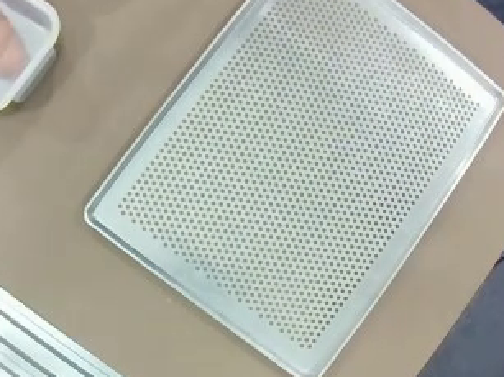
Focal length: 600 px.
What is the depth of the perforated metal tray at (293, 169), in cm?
65.6
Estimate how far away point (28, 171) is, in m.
0.621
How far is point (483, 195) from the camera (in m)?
0.630
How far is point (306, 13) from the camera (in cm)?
62.4
